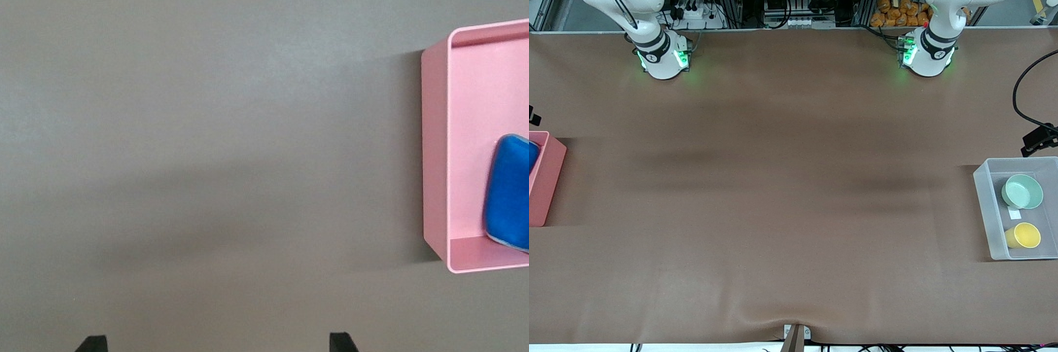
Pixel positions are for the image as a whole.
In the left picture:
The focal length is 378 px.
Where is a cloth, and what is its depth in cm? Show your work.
Position in the image: (519, 197)
Edges: (518, 136), (518, 249)
Apparent span = 249 − 136 = 113 px
Real span ≈ 16.9 cm
Depth = focal length × real span ÷ apparent span = 378 × 16.9 ÷ 113 = 56.5 cm
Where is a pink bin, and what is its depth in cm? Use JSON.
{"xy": [438, 154], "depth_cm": 52.0}
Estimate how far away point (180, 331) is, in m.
0.678
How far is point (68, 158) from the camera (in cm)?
60.5
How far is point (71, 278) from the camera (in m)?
0.659
